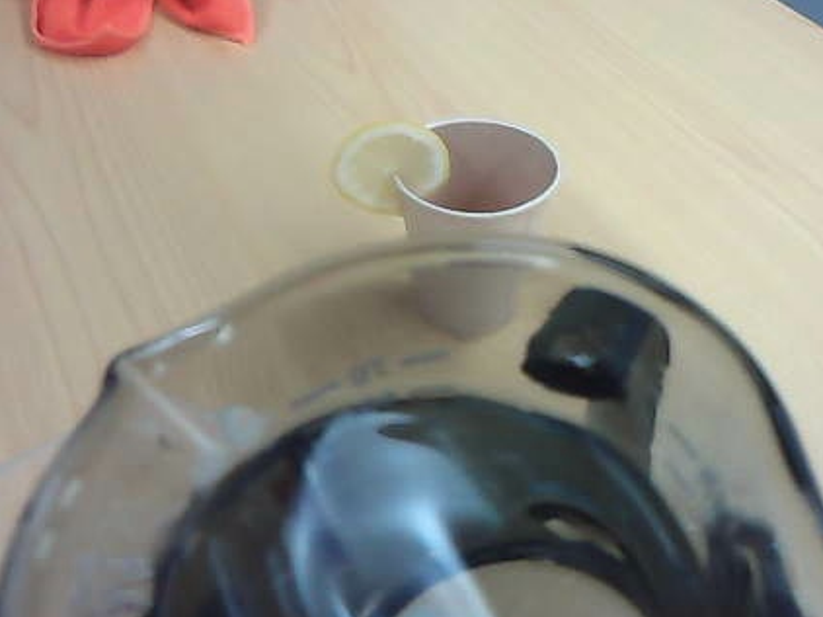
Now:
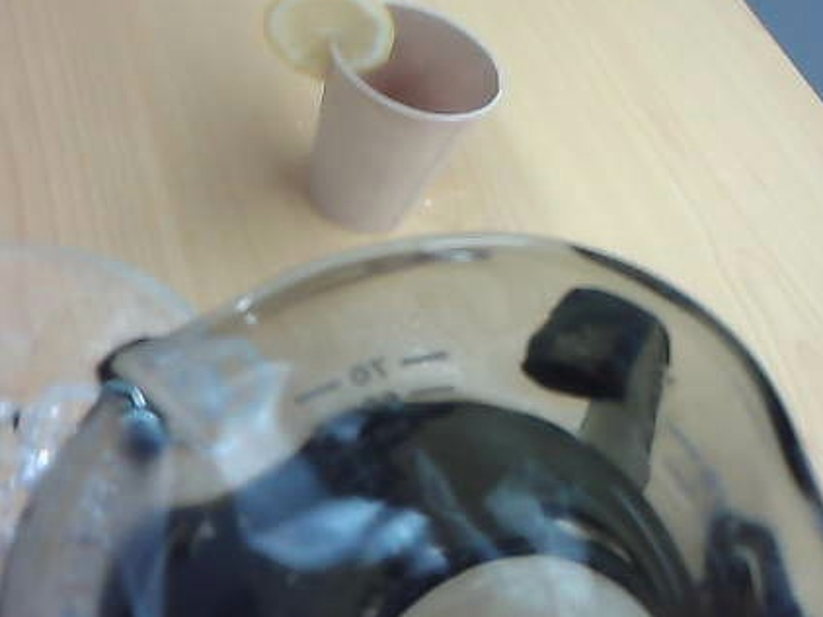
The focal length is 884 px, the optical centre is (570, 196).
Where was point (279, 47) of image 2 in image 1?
[352, 196]
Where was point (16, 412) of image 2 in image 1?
hidden
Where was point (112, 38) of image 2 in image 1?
[221, 237]
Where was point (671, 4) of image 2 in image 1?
[719, 36]
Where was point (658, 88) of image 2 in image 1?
[728, 118]
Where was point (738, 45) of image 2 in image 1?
[797, 52]
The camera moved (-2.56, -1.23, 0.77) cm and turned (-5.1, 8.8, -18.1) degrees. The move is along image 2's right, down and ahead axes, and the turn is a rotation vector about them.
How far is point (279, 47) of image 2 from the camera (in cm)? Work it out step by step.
Match in image 1: (352, 196)
Lens distortion: small
With the camera's turn undone = (352, 196) rotated by (5.1, -8.8, 18.1) degrees = (225, 22)
Parallax in x = 225 − 279 = -54 px
Pixels from centre = 225 − 570 = -345 px
Depth = (focal length × move right − pixels from centre × move ahead) / parallax = (884 × (-2.56) − (-345) × 0.77) / (-54) = (-2263.04 − (-265.65)) / (-54) = -1997.39 / (-54) = 37.0 cm
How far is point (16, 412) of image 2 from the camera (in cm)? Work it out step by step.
Match in image 1: hidden, so can't triangulate
Depth ≈ 30.6 cm
